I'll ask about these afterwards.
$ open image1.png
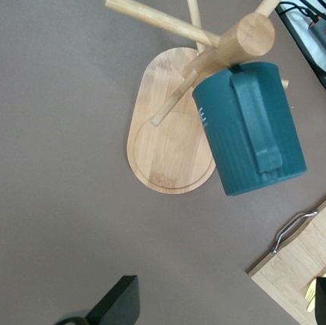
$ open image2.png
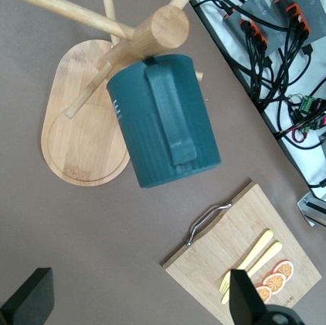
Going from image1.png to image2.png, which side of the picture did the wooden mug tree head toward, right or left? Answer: left
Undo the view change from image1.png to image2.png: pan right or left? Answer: left
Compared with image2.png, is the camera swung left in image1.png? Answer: yes
